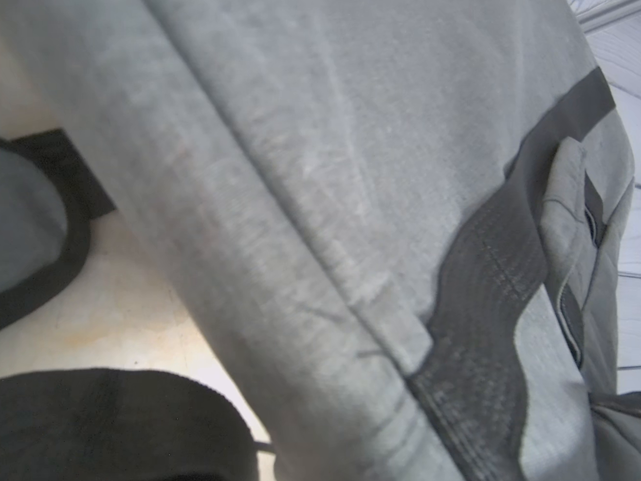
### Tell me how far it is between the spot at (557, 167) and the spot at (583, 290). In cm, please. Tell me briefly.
Just about 5.7 cm.

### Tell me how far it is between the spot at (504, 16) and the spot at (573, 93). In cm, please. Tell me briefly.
Just about 9.3 cm.

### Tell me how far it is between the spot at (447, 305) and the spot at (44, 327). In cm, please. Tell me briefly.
Just about 13.1 cm.

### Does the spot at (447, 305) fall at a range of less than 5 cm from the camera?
no

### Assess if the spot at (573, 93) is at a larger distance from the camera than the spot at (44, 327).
yes

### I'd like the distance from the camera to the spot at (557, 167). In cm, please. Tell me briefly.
17.9 cm.

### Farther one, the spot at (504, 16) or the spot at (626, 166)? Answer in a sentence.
The farther one is the spot at (626, 166).

